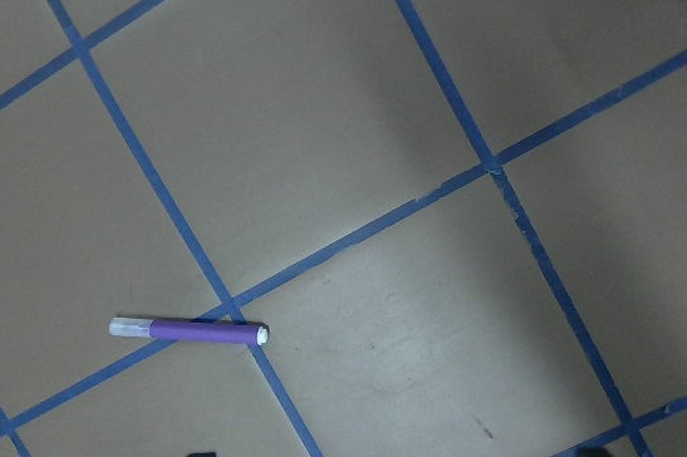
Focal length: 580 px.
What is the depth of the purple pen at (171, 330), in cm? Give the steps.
Actual size ≈ 12.6 cm
Endpoints: (109, 327), (267, 335)
Size in the image = √((267 - 109)² + (335 - 327)²) = 158 px
Depth = focal length · actual size / size in the image = 580 · 12.6 / 158 = 46.3 cm
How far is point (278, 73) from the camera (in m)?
0.424
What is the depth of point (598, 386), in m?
0.453
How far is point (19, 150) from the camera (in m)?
0.439
